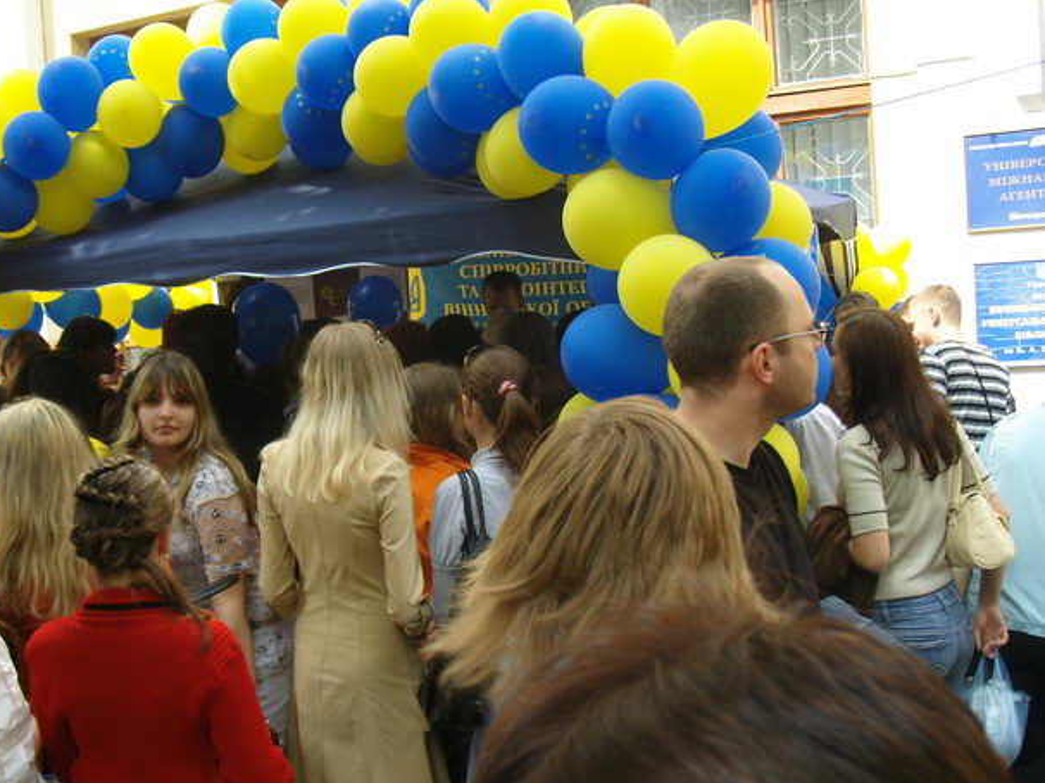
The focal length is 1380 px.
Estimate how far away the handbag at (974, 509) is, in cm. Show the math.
Edges: (968, 451), (968, 569)
Real size ~ 26.5 cm
Size in pixels = 569 - 451 = 118 px
Distance from the camera = focal length * real size / size in pixels = 1380 * 26.5 / 118 = 309.9 cm
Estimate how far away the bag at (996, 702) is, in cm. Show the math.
Edges: (997, 653), (1013, 764)
Real size ~ 26.3 cm
Size in pixels = sqrt((1013 - 997)**2 + (764 - 653)**2) = 112 px
Distance from the camera = focal length * real size / size in pixels = 1380 * 26.3 / 112 = 324.1 cm
